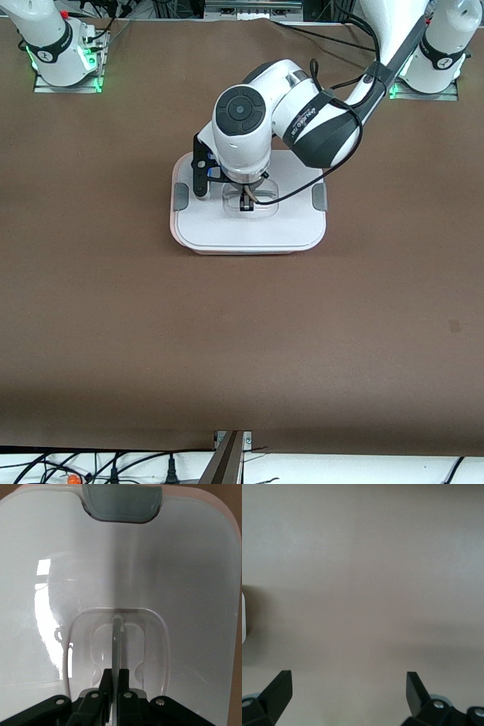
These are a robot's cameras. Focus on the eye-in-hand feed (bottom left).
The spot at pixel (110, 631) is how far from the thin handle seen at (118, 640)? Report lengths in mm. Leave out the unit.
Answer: 24
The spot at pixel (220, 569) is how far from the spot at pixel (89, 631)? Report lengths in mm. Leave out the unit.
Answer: 139
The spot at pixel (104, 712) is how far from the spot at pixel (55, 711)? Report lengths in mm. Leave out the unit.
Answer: 31
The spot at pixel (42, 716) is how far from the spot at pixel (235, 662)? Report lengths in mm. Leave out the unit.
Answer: 354
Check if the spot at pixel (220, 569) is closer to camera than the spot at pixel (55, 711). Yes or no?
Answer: No
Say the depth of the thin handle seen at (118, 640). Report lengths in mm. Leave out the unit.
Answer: 164
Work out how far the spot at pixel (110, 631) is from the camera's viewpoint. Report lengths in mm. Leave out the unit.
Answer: 187
